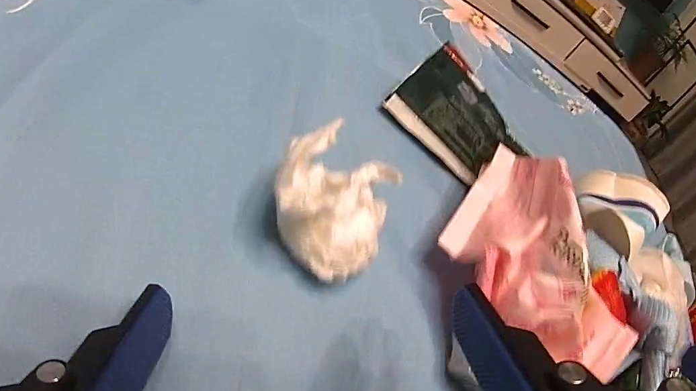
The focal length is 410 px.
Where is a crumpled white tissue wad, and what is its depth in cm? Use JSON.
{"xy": [331, 209], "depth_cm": 14.7}
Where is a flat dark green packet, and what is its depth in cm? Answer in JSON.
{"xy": [455, 119], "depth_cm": 23.7}
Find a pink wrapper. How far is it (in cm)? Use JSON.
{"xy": [537, 245], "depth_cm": 15.7}
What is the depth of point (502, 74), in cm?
37.5
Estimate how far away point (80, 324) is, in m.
0.11
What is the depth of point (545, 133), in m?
0.34
